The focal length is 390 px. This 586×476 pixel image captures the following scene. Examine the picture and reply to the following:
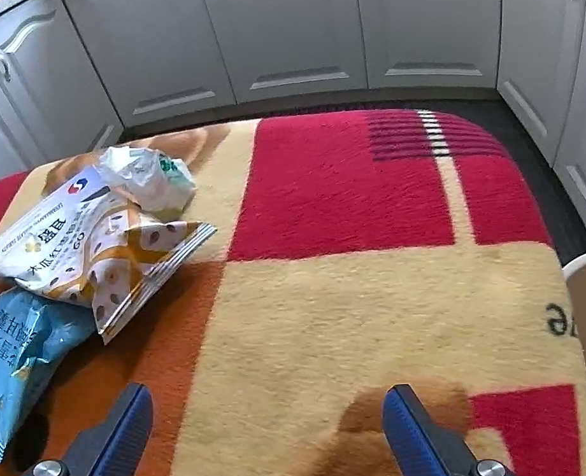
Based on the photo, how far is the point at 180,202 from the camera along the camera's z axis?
0.25m

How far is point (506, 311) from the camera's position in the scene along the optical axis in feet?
0.55

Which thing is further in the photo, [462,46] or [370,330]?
[462,46]

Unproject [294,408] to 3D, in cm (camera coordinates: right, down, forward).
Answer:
(0.1, 7.1, 15.4)

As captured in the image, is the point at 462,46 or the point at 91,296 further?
the point at 462,46

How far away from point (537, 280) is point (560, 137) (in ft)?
2.97

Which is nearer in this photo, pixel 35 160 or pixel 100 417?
pixel 100 417

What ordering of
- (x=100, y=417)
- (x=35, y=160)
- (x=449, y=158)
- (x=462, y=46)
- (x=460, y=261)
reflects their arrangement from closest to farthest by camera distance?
(x=100, y=417)
(x=460, y=261)
(x=449, y=158)
(x=35, y=160)
(x=462, y=46)

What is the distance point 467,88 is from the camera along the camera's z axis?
1209 mm

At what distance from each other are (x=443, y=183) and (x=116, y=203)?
19.7 cm

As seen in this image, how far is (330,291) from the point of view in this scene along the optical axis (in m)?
0.19

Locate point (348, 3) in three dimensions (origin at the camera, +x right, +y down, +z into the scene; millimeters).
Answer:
(180, -720, 1040)

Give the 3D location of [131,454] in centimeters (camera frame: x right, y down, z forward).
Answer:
(-4.2, 5.6, 8.6)

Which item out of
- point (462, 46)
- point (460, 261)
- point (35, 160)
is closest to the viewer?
point (460, 261)

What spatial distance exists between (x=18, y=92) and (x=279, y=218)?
39.94 inches

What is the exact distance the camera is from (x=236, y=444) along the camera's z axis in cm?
14.7

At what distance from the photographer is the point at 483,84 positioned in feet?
3.89

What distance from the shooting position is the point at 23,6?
80.0 cm

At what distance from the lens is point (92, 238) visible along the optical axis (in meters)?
0.20

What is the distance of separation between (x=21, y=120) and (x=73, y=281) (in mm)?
971

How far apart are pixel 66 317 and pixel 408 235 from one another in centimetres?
18.8

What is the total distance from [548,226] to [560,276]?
801 millimetres

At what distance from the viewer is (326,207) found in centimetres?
23.2
